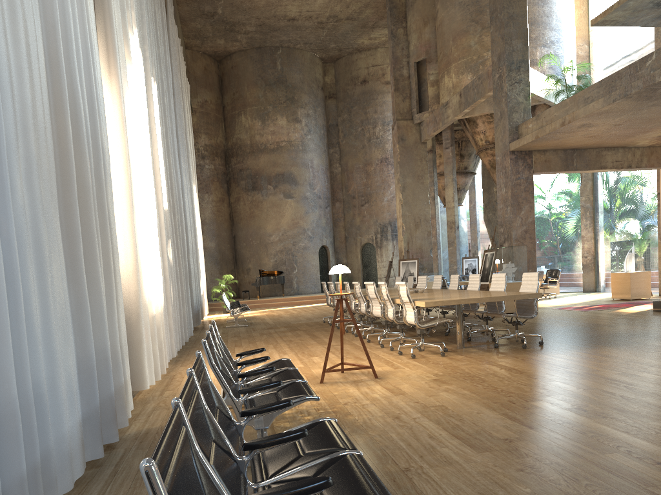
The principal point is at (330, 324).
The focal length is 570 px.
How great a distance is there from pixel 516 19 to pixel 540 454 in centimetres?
1318

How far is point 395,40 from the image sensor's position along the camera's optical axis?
20.0m

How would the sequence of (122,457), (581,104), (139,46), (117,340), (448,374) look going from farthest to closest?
(581,104), (139,46), (448,374), (117,340), (122,457)

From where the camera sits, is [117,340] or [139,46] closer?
[117,340]

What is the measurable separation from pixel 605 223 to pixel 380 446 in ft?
119

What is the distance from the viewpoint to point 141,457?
396cm

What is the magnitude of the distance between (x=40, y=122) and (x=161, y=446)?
2.65 meters

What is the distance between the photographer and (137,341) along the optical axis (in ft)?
19.8

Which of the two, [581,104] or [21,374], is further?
[581,104]

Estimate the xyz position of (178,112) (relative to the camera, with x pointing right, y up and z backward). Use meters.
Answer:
(-3.88, 5.42, -14.49)

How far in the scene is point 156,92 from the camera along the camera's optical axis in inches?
359

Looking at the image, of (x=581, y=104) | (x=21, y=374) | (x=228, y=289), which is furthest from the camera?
(x=228, y=289)

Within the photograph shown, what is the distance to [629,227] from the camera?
72.6 ft

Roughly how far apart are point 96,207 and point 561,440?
12.0 ft

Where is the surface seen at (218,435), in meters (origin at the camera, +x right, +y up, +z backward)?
(-0.45, -0.45, -2.27)

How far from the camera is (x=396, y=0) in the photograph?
19932 millimetres

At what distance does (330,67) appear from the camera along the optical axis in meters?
27.9

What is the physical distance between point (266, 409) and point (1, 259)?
4.52ft

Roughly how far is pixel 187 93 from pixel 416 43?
8179 millimetres

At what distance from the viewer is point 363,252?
28.0 meters

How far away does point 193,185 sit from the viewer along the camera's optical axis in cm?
1837

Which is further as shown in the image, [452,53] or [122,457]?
[452,53]

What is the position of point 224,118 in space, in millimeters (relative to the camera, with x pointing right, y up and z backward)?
(-5056, 9785, -27013)
